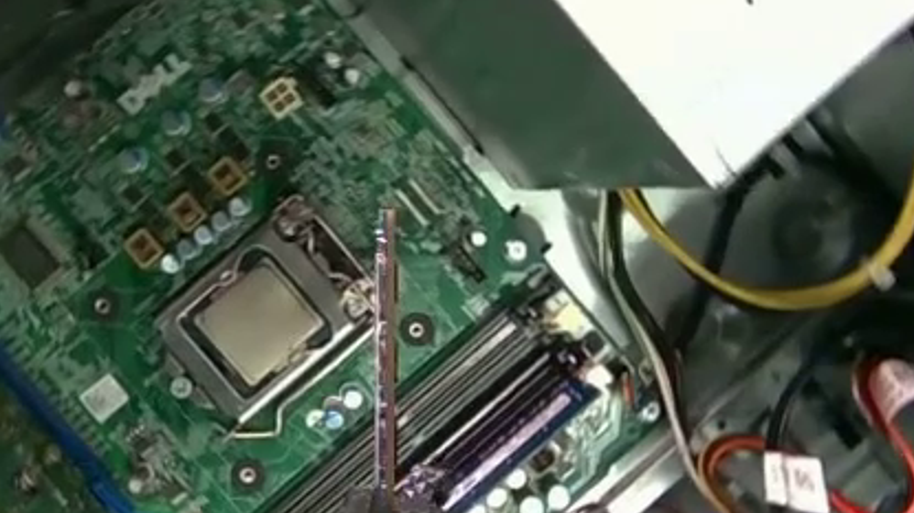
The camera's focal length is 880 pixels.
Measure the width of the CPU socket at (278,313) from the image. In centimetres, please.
6.7 cm.
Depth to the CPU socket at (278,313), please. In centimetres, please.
29.1 cm.
